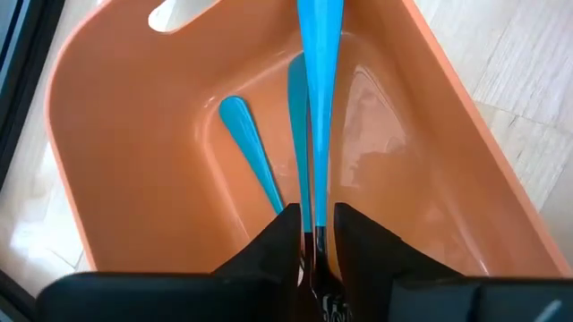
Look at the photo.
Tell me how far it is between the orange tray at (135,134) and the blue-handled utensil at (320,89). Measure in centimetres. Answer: 9.1
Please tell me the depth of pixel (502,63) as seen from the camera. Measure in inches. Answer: 5.4
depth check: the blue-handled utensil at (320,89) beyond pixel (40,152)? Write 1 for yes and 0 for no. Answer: 0
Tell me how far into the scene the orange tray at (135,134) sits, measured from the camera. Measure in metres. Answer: 0.140
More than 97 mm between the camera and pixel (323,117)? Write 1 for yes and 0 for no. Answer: 1
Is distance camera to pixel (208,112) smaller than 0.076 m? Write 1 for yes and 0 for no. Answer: 0
